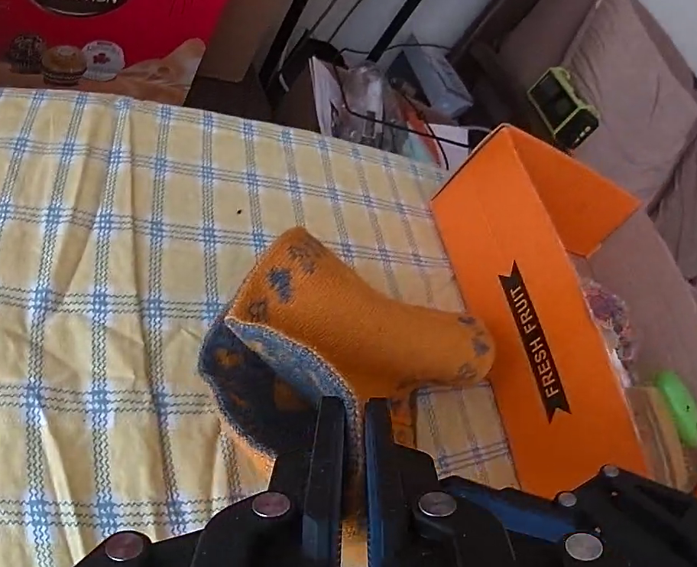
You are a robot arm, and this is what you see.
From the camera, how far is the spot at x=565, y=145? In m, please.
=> 0.727 metres
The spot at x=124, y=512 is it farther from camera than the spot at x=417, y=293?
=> nope
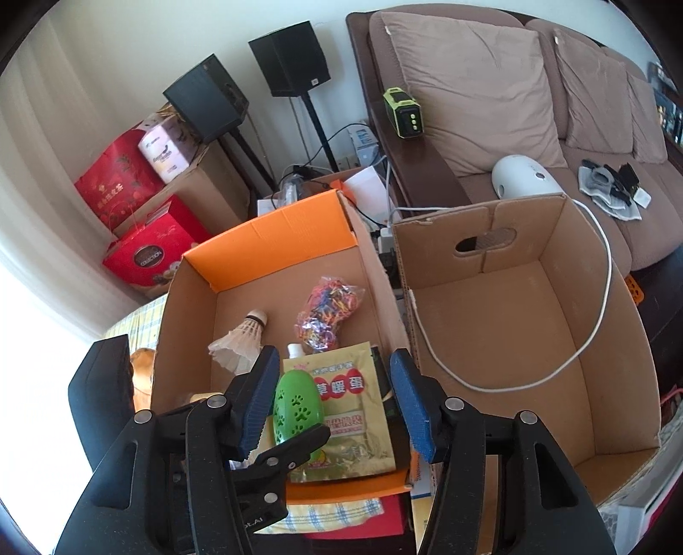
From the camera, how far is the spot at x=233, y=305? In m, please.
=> 0.365 metres
